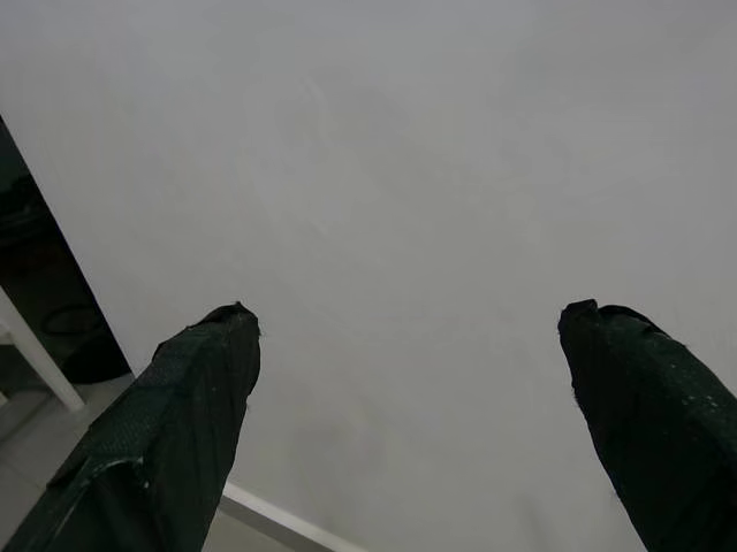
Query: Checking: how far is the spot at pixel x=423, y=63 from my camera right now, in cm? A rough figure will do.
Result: 30 centimetres
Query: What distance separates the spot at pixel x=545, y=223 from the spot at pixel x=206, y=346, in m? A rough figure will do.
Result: 0.27 metres
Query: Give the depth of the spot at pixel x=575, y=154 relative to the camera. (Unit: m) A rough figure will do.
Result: 0.27 metres
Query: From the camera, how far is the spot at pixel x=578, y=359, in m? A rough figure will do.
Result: 0.09 metres
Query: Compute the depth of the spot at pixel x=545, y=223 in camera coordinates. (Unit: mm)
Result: 302 millimetres
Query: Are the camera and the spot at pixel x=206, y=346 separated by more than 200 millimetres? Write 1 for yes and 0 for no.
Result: 0
